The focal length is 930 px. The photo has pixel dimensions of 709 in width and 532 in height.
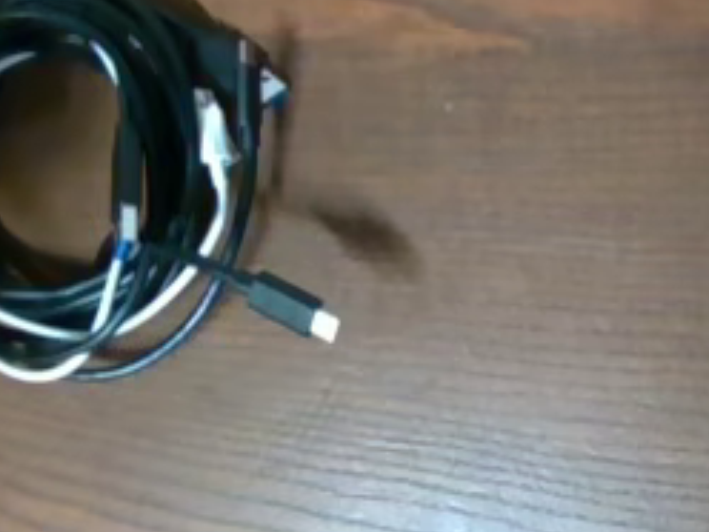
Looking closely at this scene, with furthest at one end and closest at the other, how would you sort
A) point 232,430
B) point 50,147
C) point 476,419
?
1. point 50,147
2. point 232,430
3. point 476,419

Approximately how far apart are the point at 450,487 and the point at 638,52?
0.463 ft

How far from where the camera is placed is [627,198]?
26.7 centimetres

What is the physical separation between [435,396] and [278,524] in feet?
0.227

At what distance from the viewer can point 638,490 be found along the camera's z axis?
10.29 inches

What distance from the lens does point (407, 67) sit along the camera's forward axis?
0.293m

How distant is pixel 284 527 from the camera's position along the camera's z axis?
0.988ft

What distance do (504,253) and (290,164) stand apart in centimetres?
7.6

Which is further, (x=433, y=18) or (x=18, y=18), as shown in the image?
(x=18, y=18)

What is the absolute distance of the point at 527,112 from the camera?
27.9cm

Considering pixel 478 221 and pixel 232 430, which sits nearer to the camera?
pixel 478 221

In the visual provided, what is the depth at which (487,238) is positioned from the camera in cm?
28.1

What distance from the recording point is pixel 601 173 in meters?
0.270

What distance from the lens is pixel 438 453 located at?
284mm

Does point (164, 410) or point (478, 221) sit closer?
point (478, 221)

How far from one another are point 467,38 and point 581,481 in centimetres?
13.8

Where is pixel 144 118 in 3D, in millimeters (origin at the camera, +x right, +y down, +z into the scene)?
(-64, -45, 301)

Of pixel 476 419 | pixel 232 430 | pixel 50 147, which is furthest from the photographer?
pixel 50 147

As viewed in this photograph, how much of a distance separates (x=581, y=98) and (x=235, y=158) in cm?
10.8

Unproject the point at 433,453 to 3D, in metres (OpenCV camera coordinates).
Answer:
(0.025, 0.058, 0.284)

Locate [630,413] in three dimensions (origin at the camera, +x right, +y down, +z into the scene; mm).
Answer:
(81, 43, 264)

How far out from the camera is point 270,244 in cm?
30.7

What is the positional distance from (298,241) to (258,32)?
69 millimetres
